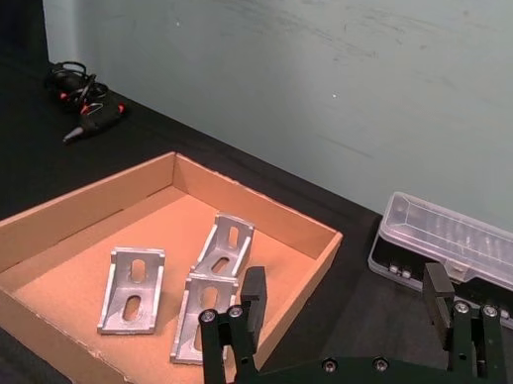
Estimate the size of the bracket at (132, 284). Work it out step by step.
True size ≈ 5.5 cm
Edge pixels: (125, 333), (138, 248)
Size in pixels = √((138 - 125)² + (333 - 248)²) = 86 px
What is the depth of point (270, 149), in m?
0.86
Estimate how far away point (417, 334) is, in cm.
32.6
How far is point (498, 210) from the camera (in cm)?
68.3
